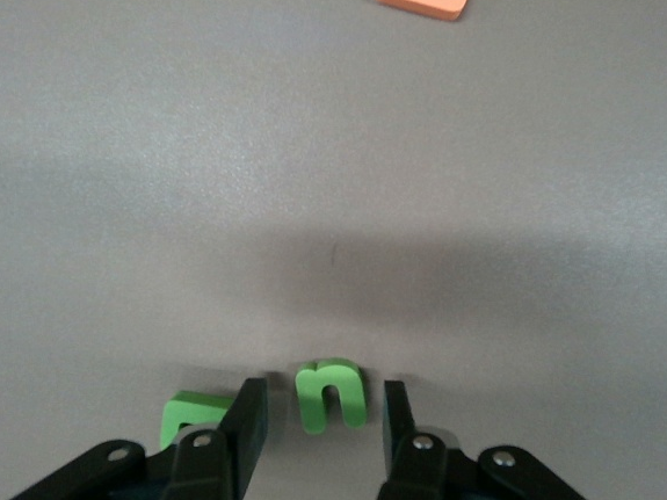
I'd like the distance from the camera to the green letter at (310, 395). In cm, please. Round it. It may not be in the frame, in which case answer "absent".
16 cm
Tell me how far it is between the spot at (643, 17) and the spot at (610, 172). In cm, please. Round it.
5 cm
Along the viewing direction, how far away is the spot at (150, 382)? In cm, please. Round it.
17 cm
